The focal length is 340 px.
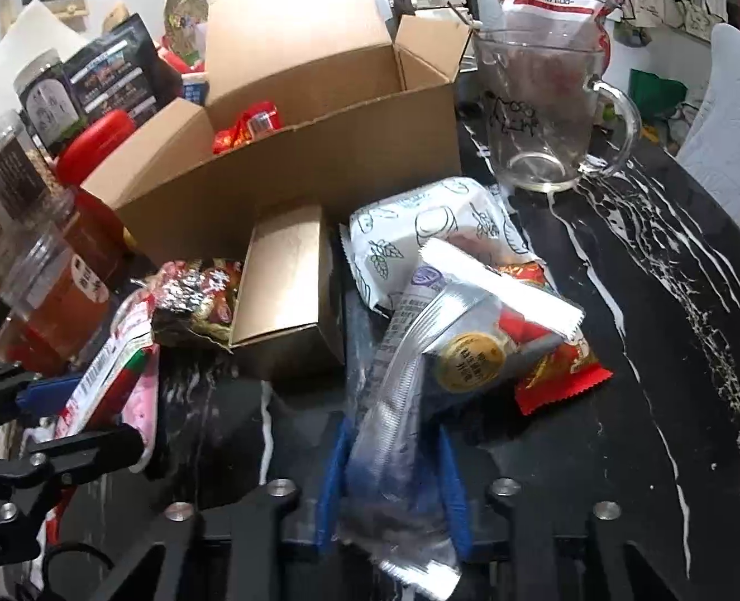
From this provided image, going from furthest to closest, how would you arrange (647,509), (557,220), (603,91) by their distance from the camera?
(557,220) → (603,91) → (647,509)

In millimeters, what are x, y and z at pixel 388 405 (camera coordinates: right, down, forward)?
(5, 31, 98)

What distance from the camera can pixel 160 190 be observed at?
178 mm

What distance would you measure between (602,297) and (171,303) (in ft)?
0.767

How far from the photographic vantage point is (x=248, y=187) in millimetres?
189

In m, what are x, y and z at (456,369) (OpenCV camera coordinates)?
(0.026, 0.021, 0.099)

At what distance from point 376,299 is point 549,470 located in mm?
104

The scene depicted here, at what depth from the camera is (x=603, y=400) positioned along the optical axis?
0.119 metres

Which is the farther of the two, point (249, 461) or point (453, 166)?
point (453, 166)

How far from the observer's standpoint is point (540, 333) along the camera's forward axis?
0.099m

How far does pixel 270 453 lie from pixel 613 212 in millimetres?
256

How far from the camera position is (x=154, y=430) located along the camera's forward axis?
0.535ft

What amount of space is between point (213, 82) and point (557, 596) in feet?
1.626

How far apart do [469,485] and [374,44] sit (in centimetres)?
41.4

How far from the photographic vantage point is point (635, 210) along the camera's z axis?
0.605ft

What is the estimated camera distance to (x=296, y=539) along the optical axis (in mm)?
61

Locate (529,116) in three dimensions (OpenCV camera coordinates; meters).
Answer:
(0.092, -0.113, 0.168)

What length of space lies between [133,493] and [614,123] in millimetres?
526

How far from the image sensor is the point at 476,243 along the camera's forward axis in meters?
0.143

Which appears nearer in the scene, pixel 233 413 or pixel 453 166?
pixel 233 413

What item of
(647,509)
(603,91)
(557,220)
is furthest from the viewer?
(557,220)

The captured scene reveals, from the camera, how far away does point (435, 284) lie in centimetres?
11.2

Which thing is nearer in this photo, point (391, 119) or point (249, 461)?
point (249, 461)
